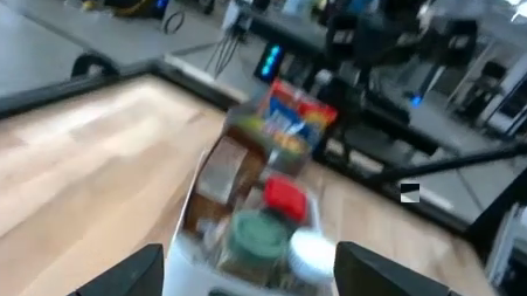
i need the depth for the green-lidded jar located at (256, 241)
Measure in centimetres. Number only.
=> 26.5
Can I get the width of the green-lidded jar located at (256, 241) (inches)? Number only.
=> 1.6
